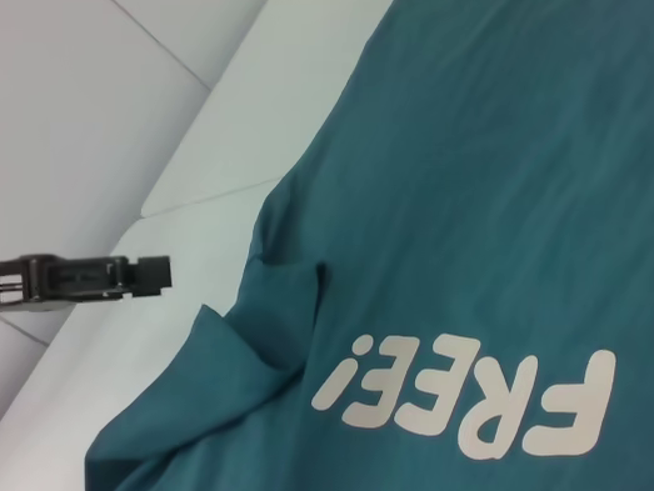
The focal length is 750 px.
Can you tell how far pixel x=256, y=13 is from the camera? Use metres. It's 1.095 m away.
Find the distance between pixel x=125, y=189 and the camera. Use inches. Roughly 38.1 in.
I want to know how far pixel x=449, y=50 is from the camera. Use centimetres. Estimated at 57.8 cm.
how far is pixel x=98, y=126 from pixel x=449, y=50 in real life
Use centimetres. About 52.4 cm.
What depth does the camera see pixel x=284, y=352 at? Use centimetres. It's 47.6 cm away.
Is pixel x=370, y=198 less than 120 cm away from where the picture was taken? yep
